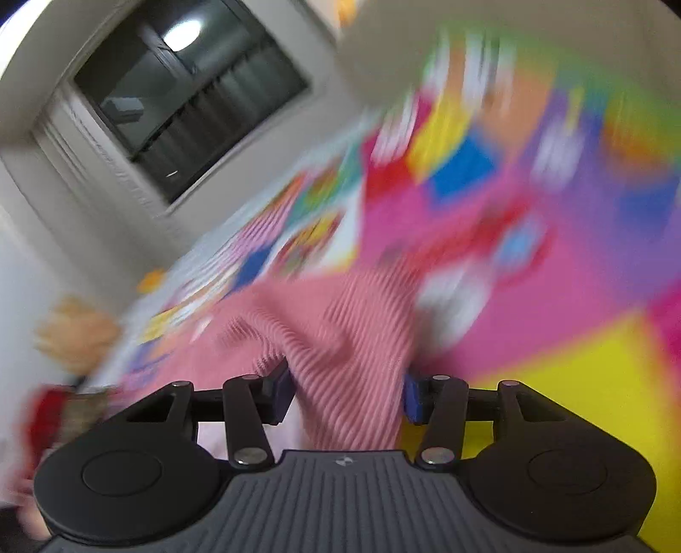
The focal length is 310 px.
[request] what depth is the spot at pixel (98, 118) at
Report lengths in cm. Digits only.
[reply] 161.7
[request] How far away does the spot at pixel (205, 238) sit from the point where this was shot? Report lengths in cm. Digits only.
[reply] 128.2
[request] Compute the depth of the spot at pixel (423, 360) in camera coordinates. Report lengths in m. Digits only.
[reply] 0.198
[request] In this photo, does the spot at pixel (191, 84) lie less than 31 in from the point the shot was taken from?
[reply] No.
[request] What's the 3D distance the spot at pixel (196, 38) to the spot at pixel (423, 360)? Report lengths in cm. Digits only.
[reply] 251.9
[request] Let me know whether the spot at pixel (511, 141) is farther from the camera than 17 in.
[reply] No.
